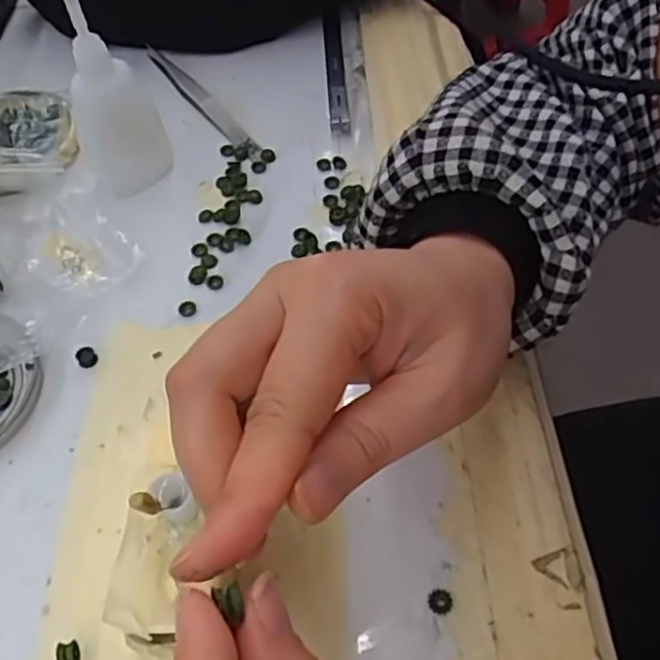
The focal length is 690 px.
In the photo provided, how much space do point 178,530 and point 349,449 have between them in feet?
0.28

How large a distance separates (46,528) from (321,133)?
0.25 meters

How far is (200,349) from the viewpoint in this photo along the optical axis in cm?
18.3

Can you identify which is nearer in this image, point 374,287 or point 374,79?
point 374,287

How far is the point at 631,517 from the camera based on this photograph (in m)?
0.43

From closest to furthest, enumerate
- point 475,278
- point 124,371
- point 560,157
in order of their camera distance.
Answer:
point 475,278 < point 560,157 < point 124,371

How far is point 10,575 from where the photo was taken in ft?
0.86

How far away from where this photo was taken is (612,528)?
43.2 centimetres

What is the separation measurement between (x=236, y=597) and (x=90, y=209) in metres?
0.26

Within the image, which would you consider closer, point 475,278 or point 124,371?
point 475,278

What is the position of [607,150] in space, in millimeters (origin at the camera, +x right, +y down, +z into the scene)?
(122, -79, 304)

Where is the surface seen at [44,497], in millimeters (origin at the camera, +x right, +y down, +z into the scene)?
(-114, 67, 278)

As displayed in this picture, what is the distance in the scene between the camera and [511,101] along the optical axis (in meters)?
0.31

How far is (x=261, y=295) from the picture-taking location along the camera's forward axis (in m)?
0.19

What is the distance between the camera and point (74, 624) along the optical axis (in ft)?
0.82

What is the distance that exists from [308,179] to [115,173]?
10.3cm

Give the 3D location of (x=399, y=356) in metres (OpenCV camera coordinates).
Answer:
(0.020, 0.008, 0.198)

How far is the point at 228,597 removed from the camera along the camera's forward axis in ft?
0.51

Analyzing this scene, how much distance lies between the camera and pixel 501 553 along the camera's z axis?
0.838 feet

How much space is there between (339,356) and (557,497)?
0.13m

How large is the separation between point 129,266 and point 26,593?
15.1cm

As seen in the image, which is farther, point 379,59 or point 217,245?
point 379,59

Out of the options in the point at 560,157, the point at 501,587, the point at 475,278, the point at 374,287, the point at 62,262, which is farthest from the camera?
the point at 62,262
